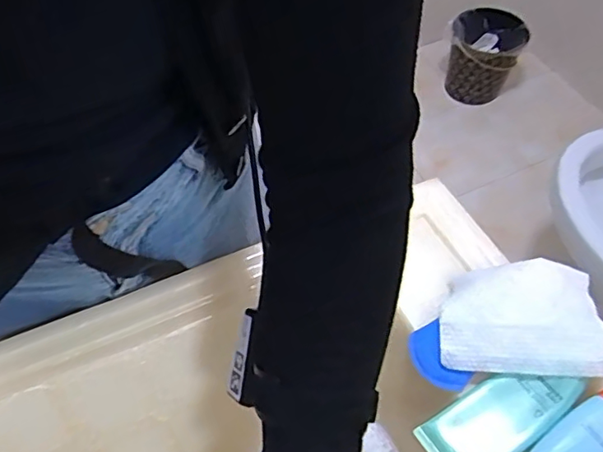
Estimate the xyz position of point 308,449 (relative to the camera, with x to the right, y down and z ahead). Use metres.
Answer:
(0.004, 0.133, 0.335)

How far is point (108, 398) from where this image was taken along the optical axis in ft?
1.625

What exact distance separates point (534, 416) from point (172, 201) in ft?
1.098

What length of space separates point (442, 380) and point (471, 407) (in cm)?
3.0

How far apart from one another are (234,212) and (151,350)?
6.05 inches

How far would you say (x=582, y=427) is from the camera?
0.439 metres

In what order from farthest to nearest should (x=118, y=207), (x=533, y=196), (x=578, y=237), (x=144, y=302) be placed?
1. (x=533, y=196)
2. (x=578, y=237)
3. (x=144, y=302)
4. (x=118, y=207)

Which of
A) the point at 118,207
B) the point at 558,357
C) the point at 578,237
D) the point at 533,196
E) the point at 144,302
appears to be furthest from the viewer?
the point at 533,196

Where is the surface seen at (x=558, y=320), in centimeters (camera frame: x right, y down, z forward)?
(20.8, 7.7, 47.2)

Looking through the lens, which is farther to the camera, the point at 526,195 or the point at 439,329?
the point at 526,195

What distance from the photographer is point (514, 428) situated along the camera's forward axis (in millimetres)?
462

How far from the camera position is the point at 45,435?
0.484m

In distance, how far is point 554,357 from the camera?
45.9 cm

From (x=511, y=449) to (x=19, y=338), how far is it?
16.80 inches

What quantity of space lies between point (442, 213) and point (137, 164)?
1.139 feet

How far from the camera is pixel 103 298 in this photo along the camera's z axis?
51.3 centimetres

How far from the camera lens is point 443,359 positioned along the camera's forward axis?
0.486 meters

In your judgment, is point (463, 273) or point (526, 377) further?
point (463, 273)

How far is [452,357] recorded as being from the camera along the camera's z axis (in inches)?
19.10

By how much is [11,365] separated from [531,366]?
44.2 cm

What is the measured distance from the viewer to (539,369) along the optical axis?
1.516ft

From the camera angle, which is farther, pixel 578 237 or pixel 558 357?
pixel 578 237

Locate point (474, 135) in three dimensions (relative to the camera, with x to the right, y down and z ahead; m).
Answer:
(0.532, -0.283, 1.776)
